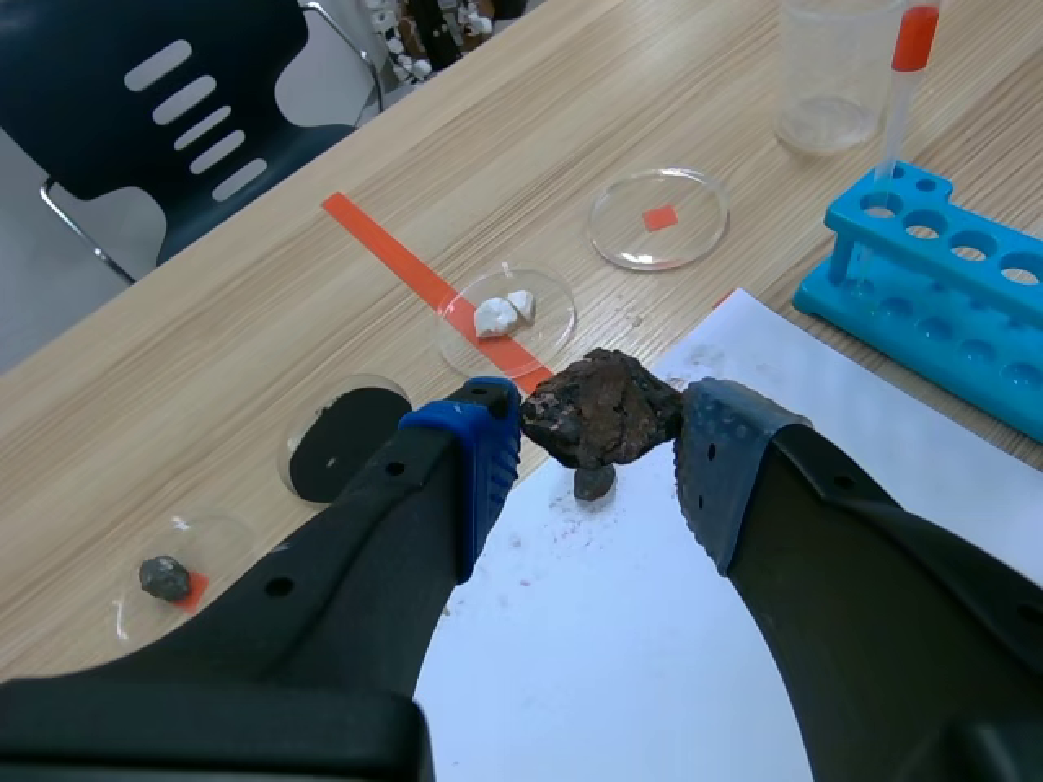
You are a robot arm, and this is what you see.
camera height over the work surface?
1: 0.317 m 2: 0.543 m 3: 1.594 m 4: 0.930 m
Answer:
1
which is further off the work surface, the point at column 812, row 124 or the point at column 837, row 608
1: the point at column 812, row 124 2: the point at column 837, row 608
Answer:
2
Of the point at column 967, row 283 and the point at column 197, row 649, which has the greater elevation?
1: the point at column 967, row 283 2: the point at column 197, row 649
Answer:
2
